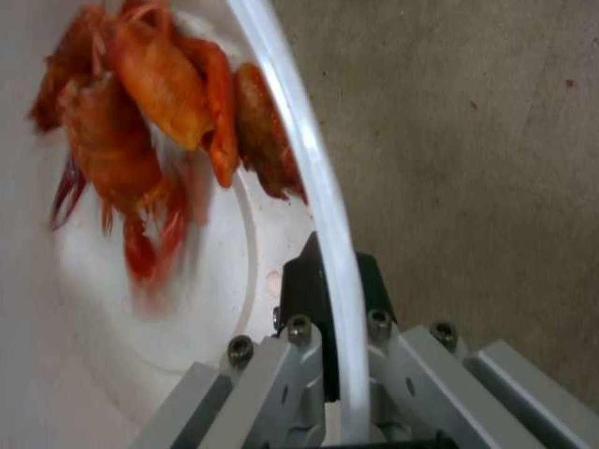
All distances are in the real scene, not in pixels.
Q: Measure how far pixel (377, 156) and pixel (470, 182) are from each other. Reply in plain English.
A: distance from pixel (377, 156) to pixel (470, 182) is roughly 20.4 centimeters
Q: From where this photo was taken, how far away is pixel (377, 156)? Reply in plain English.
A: From the lens, pixel (377, 156) is about 73.4 centimeters away.
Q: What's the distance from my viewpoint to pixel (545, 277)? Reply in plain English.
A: Seen from the camera, pixel (545, 277) lies at a depth of 64.6 centimeters.
